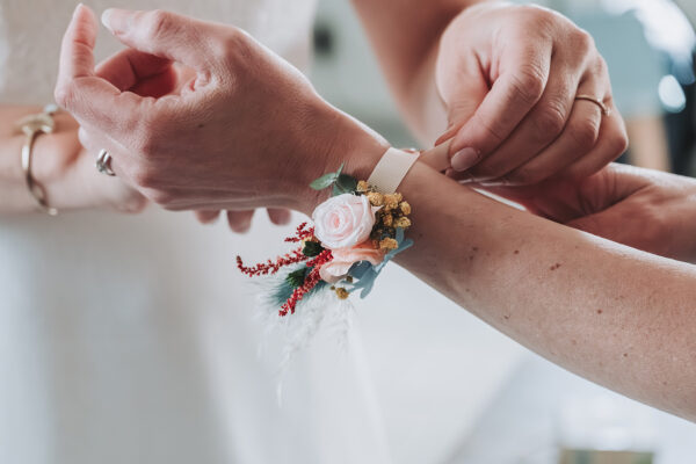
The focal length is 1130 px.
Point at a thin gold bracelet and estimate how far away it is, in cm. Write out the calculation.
Position in the image: (33, 135)
Opposite edges: (36, 114), (43, 211)
Apparent span = √((43 − 36)² + (211 − 114)²) = 97 px
Physical span ≈ 6.4 cm
Distance from the camera = focal length × physical span ÷ apparent span = 1130 × 6.4 ÷ 97 = 74.6 cm
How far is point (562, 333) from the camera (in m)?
0.58
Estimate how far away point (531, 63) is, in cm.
64.7
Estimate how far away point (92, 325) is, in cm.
77.5
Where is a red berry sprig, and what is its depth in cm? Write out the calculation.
Position in the image: (306, 282)
Opposite edges: (282, 316), (330, 249)
Apparent span = √((330 − 282)² + (316 − 249)²) = 82 px
Physical span ≈ 4.4 cm
Distance from the camera = focal length × physical span ÷ apparent span = 1130 × 4.4 ÷ 82 = 60.6 cm
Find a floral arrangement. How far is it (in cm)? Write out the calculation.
Position in the image: (339, 245)
Opposite edges: (269, 296), (401, 196)
Apparent span = √((401 − 269)² + (296 − 196)²) = 166 px
Physical span ≈ 8.8 cm
Distance from the camera = focal length × physical span ÷ apparent span = 1130 × 8.8 ÷ 166 = 59.9 cm
